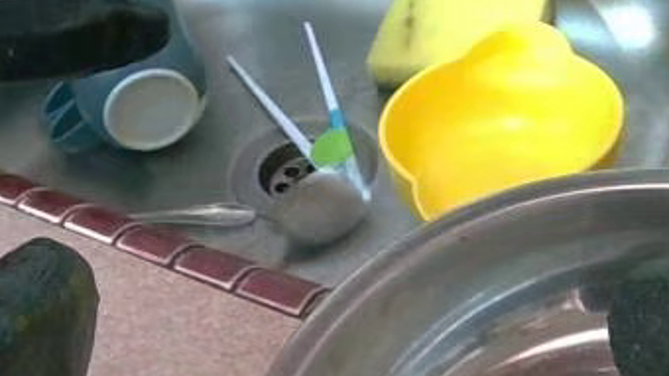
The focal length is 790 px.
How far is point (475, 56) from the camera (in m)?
0.382
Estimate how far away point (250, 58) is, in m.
0.508
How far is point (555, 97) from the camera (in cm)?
35.9
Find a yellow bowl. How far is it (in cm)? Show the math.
Position in the image: (508, 115)
Endpoints: (384, 151), (609, 78)
Size in the image = sqrt((609 - 384)^2 + (151 - 78)^2) = 237 px
Real size: about 10.2 cm
Distance = focal length * real size / size in the image = 790 * 10.2 / 237 = 34.0 cm
